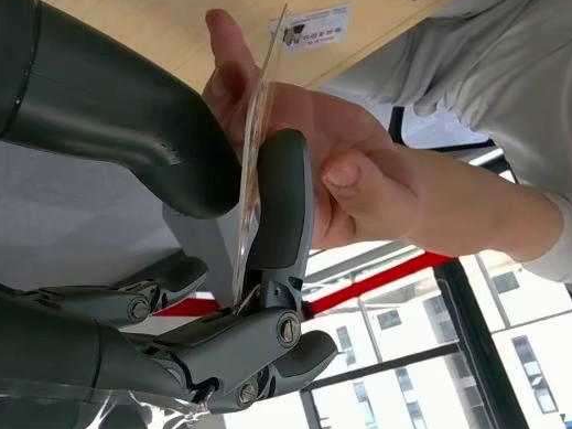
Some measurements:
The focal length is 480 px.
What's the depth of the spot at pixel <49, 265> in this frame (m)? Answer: Around 3.17 m.
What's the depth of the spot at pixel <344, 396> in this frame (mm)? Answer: That's 4169 mm.
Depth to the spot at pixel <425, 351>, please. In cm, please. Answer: Maybe 388 cm.
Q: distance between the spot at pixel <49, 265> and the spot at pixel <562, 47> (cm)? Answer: 324 cm
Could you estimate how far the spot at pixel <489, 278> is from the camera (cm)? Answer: Somewhere near 366 cm.
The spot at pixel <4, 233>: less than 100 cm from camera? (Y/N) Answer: N.
